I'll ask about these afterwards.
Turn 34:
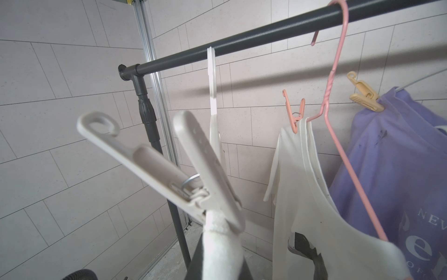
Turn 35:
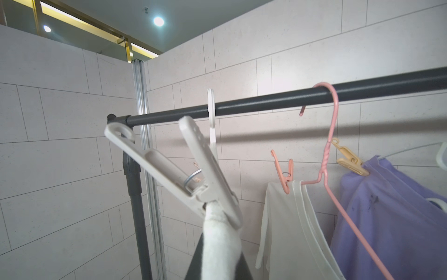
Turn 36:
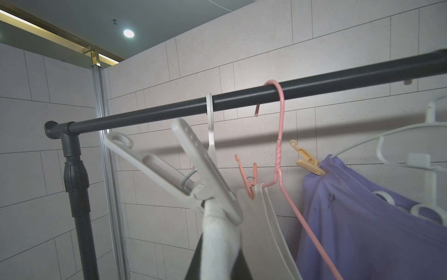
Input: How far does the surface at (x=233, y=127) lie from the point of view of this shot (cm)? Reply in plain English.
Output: It's about 40.9 cm away.
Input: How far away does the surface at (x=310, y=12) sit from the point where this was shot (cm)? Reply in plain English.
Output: Depth: 31.6 cm.
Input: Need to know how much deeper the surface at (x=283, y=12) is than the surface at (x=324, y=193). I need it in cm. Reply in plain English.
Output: Roughly 7.0 cm farther from the camera.
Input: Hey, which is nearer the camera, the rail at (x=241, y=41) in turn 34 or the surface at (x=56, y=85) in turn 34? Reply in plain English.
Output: The rail at (x=241, y=41) in turn 34 is nearer.
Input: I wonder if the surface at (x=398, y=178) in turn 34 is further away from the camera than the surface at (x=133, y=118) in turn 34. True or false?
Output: False
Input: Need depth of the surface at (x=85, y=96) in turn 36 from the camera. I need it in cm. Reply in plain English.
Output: Maybe 55.4 cm.
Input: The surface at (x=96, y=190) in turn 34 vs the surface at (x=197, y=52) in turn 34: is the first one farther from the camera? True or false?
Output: True
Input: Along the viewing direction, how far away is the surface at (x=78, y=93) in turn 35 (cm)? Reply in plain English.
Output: 49.4 cm or so.
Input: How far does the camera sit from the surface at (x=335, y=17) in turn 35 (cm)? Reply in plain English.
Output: 31.0 cm.
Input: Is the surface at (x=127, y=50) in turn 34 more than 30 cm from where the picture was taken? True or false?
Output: True
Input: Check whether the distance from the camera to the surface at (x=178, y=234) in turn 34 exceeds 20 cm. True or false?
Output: True
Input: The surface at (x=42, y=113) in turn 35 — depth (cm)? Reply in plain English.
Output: Looks like 42.9 cm.
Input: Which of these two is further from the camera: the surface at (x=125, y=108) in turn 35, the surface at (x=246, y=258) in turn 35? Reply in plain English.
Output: Looks like the surface at (x=125, y=108) in turn 35.
